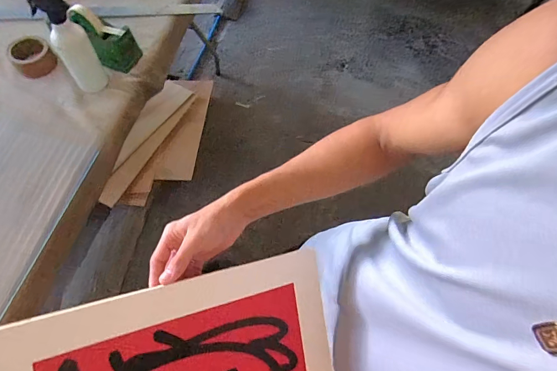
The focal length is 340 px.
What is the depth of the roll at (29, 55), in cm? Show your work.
Edges: (19, 38), (45, 76)
Actual size ≈ 11.1 cm
Apparent size = sqrt((45 - 19)^2 + (76 - 38)^2) = 46 px
Depth = focal length * actual size / apparent size = 340 * 11.1 / 46 = 82.0 cm
